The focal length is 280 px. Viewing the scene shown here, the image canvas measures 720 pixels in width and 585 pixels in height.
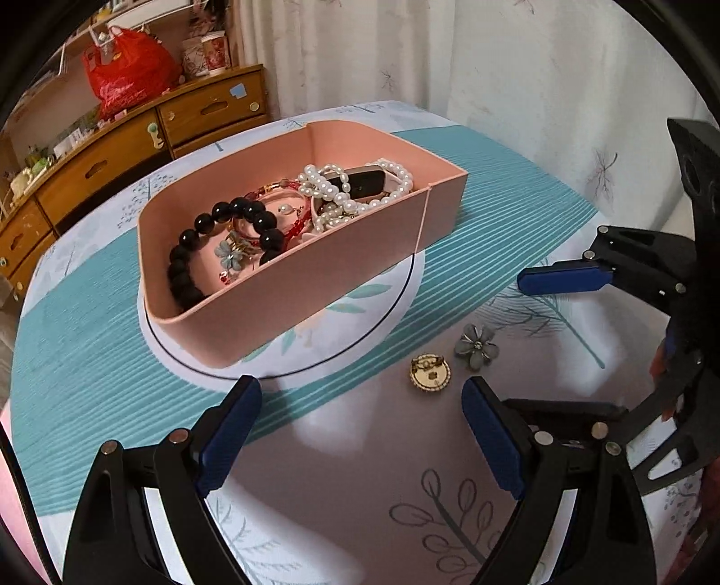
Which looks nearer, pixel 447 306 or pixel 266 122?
pixel 447 306

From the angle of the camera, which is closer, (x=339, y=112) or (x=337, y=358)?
(x=337, y=358)

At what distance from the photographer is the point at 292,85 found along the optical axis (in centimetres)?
54.7

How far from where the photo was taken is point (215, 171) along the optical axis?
0.16 m

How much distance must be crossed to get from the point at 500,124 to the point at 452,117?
0.09 metres

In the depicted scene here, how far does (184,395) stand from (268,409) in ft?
0.15

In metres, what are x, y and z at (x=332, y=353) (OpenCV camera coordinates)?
(-0.012, 0.023, 0.129)

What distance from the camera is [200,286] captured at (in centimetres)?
14.9

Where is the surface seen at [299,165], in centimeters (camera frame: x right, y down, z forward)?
(-4.9, -11.7, 20.7)

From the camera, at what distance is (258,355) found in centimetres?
12.8

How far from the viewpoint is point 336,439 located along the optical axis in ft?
0.35

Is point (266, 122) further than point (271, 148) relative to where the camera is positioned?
Yes

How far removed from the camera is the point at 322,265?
12.0 centimetres

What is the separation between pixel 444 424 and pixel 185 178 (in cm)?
21.6

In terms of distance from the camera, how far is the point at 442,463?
0.10 metres

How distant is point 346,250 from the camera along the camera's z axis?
0.12m

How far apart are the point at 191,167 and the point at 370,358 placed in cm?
30.7

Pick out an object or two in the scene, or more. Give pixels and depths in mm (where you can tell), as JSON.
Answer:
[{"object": "wooden dresser", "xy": [135, 135]}, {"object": "pink tray", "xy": [342, 275], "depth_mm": 135}, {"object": "black bead bracelet", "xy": [225, 234]}, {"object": "grey flower brooch", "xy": [477, 345], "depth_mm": 129}, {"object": "white curtain", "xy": [495, 68]}, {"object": "round gold brooch", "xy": [430, 372], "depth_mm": 119}]
